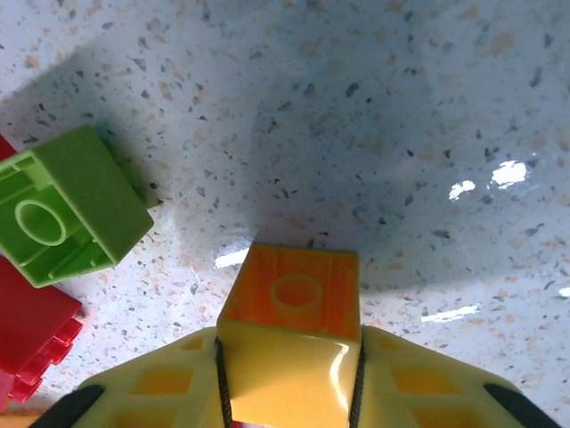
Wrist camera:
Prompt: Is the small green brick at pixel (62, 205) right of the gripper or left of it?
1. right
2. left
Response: 2

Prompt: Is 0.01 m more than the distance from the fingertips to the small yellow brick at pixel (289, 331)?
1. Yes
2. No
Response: 2

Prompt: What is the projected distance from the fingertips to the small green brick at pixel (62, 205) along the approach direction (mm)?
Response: 7 mm.

